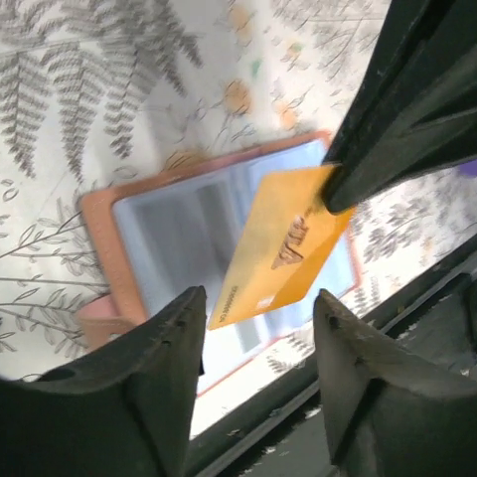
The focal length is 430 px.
Tool tip moves 0.05 meters along its heading. Still short of the yellow credit card seen at (x=282, y=248) afterwards? Answer yes or no.
no
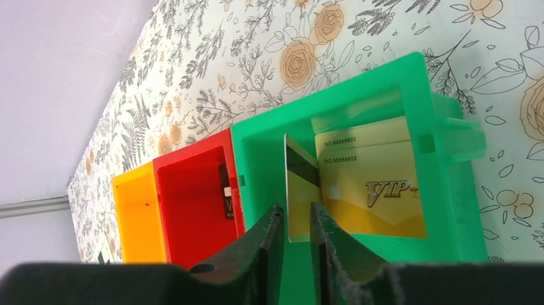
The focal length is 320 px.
Tool tip moves 0.02 meters along its heading. Still short of the gold card seen at (x=374, y=180) afterwards? Answer yes or no.
yes
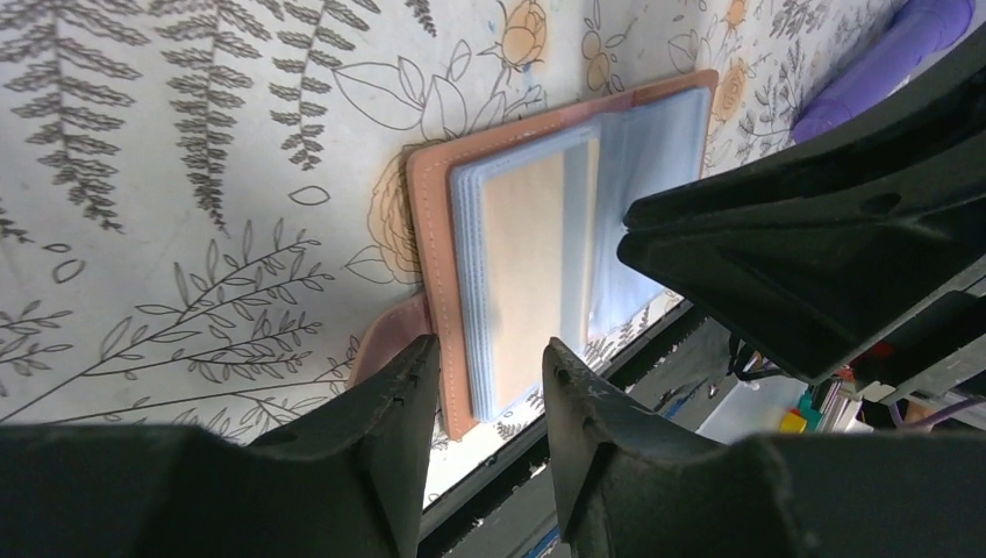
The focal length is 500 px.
Tool tip moves 0.014 meters along its heading. Still short of the yellowish card seen at (x=526, y=267) afterwards? Answer yes or no.
yes
